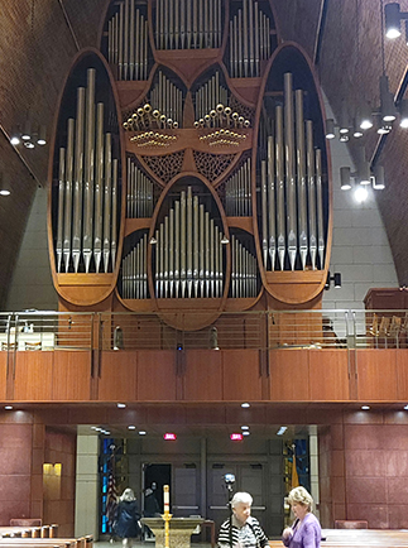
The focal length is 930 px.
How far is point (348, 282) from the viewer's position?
19.1 meters

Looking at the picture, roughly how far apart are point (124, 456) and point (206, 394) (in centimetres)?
696

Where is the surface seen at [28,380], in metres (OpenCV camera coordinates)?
(-2.55, 1.55, 13.52)

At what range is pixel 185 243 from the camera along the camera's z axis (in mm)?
14553

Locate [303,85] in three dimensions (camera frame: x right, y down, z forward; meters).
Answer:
(1.72, -3.25, 16.00)

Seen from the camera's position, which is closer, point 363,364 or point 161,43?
point 363,364

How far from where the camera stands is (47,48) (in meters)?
16.7

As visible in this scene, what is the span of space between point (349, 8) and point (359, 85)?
1558mm

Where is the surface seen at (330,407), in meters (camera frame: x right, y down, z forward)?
(1.88, 1.98, 14.03)

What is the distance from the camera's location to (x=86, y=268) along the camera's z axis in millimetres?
14708

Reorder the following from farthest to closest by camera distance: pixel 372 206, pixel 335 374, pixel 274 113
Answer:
1. pixel 372 206
2. pixel 274 113
3. pixel 335 374

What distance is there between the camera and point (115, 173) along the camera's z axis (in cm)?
1518

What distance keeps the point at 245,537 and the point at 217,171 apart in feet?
30.5

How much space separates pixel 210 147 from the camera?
15.1m

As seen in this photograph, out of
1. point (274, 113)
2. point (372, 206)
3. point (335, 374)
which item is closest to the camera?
point (335, 374)

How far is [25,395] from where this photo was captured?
13.5 m

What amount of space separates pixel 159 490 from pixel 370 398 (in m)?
7.85

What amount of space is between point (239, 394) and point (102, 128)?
205 inches

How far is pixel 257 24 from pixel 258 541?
11.1 m

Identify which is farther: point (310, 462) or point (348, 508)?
point (310, 462)

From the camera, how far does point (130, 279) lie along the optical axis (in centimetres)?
1457

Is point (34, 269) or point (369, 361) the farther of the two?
point (34, 269)

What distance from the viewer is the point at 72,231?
49.1ft
